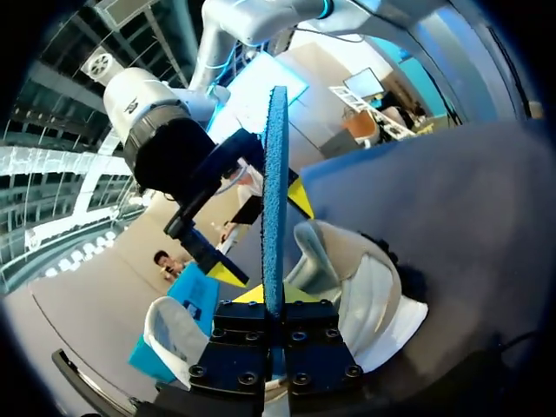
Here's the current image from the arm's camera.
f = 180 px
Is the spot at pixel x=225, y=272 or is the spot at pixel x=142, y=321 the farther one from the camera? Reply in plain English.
For the spot at pixel x=225, y=272 versus the spot at pixel x=142, y=321, the deeper object is the spot at pixel x=142, y=321.
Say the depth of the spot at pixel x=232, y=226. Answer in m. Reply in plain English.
The camera's distance to the spot at pixel x=232, y=226 comes out to 1.90 m.
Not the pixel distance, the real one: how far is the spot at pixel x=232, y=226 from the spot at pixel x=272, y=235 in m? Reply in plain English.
The distance of the spot at pixel x=232, y=226 from the spot at pixel x=272, y=235 is about 1.89 m.
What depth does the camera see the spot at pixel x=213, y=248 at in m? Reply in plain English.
The photo places the spot at pixel x=213, y=248 at a depth of 0.17 m.
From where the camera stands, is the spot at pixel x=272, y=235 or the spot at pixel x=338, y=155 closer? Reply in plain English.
Depth-wise, of the spot at pixel x=272, y=235 and the spot at pixel x=338, y=155, the nearer is the spot at pixel x=272, y=235.
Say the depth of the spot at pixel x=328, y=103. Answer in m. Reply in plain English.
The camera sees the spot at pixel x=328, y=103 at a depth of 1.93 m.
